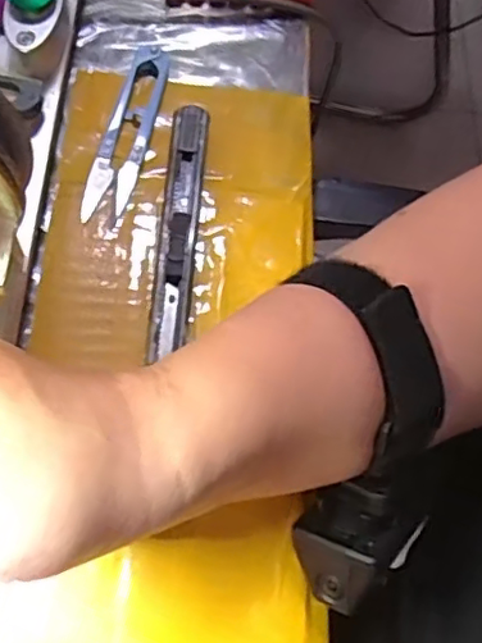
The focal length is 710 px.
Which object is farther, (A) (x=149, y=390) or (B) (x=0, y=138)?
(A) (x=149, y=390)

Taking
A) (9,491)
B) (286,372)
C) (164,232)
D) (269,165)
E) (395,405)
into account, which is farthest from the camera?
(269,165)

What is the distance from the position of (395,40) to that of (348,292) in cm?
111.2

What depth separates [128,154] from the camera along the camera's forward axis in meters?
0.347

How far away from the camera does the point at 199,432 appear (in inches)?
7.70

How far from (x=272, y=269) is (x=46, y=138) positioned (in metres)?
0.124

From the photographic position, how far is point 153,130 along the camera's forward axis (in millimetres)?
356

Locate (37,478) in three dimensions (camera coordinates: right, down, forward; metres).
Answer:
(-0.048, 0.036, 0.164)

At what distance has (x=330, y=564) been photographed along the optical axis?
268 millimetres

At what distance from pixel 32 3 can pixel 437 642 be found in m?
0.350

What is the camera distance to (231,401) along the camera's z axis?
20.4cm

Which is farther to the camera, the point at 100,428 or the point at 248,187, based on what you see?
the point at 248,187

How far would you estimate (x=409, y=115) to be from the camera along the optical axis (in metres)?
1.316

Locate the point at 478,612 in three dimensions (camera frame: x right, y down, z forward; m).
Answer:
(0.103, 0.128, 0.347)

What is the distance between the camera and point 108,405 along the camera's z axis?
0.615 ft

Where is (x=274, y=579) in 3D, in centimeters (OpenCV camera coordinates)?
(1.1, 10.0, 29.2)

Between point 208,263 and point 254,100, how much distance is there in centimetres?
10.1

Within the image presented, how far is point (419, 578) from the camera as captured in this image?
36.3cm

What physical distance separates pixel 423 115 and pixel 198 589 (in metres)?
1.187

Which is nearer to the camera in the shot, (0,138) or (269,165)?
(0,138)

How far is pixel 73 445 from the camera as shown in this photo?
6.79 inches

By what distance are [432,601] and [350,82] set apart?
3.800 feet

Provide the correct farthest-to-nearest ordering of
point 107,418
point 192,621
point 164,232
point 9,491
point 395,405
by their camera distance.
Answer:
point 164,232 → point 192,621 → point 395,405 → point 107,418 → point 9,491
